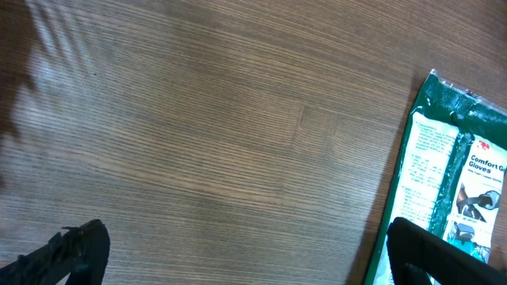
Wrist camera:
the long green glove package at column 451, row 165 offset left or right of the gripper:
right by 206 millimeters
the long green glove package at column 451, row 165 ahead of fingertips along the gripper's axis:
156 millimeters
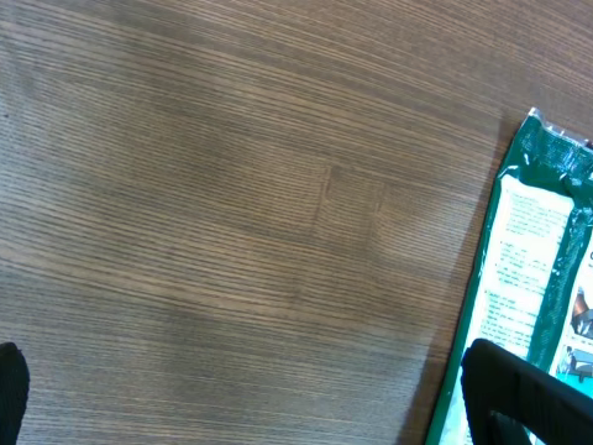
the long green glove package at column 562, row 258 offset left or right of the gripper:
right by 206 millimeters
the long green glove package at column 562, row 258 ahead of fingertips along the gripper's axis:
156 millimeters
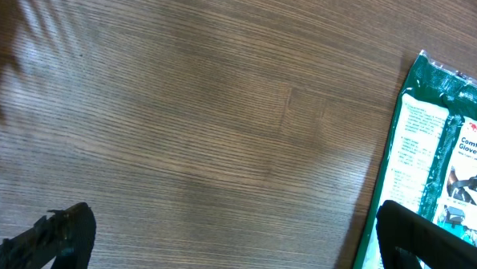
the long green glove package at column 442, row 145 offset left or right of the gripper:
right by 206 millimeters
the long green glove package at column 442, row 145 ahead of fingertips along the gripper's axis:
157 millimeters
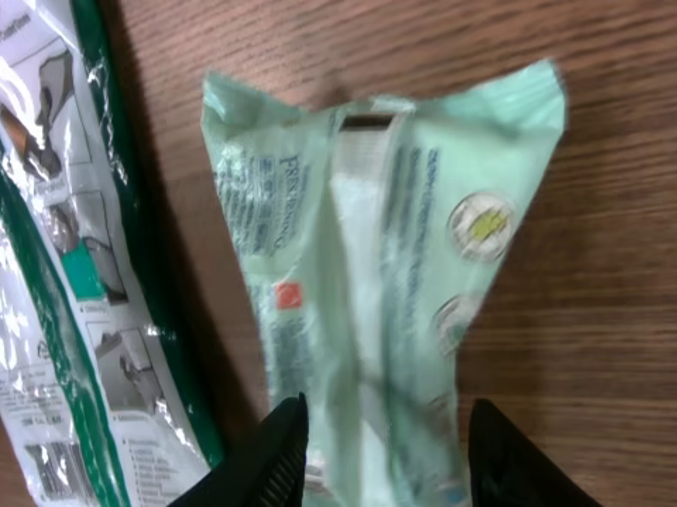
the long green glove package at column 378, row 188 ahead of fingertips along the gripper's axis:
11 millimeters
